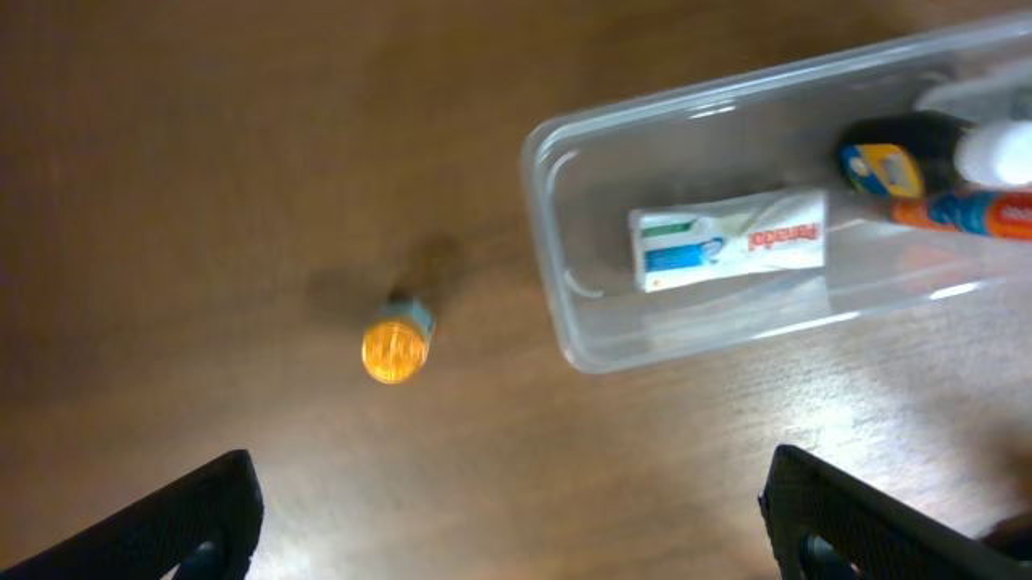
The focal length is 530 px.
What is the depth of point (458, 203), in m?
0.357
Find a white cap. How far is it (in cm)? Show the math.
Position in the image: (994, 150)
Edges: (993, 123), (993, 187)
Apparent size = 187 - 123 = 64 px
Physical size ~ 3.1 cm
Depth = focal length * physical size / apparent size = 530 * 3.1 / 64 = 25.7 cm
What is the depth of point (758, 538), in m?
0.418
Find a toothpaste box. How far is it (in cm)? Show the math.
Position in the image: (750, 234)
Edges: (633, 252), (824, 226)
Apparent size = sqrt((824 - 633)**2 + (252 - 226)**2) = 193 px
Physical size ~ 12.3 cm
Depth = focal length * physical size / apparent size = 530 * 12.3 / 193 = 33.8 cm
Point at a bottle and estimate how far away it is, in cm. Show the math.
Position in the image: (915, 153)
Edges: (933, 111), (933, 194)
Apparent size = 194 - 111 = 83 px
Physical size ~ 4.5 cm
Depth = focal length * physical size / apparent size = 530 * 4.5 / 83 = 28.7 cm
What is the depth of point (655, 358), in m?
0.382
